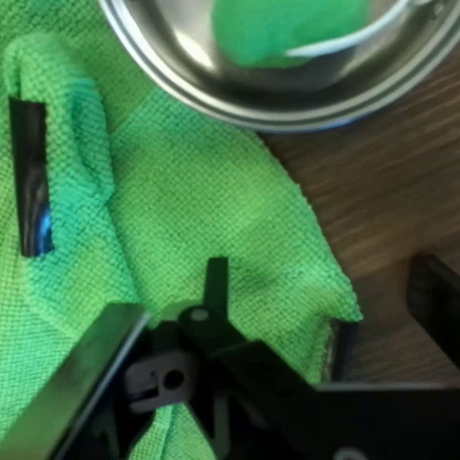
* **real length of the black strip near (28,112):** 0.046m
